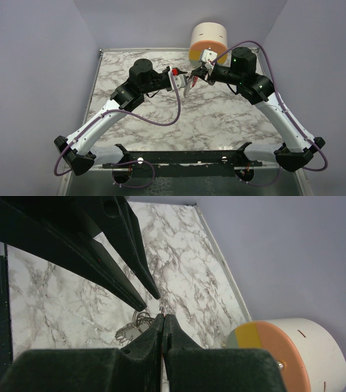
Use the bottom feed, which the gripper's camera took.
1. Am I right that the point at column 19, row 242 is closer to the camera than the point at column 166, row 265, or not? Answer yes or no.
yes
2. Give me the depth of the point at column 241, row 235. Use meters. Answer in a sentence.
The camera is separated from the point at column 241, row 235 by 0.684 m.
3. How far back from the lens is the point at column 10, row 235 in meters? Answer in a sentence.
The distance from the camera to the point at column 10, row 235 comes out to 0.085 m.
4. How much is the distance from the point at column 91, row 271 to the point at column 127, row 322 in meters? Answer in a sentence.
Measured point to point, the point at column 91, row 271 and the point at column 127, row 322 are 0.421 m apart.
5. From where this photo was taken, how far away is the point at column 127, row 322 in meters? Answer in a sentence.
The point at column 127, row 322 has a depth from the camera of 0.515 m.
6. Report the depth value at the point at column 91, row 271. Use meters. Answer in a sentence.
The distance from the camera to the point at column 91, row 271 is 0.113 m.
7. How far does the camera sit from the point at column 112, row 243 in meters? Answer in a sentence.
Looking through the camera, the point at column 112, row 243 is about 0.109 m away.
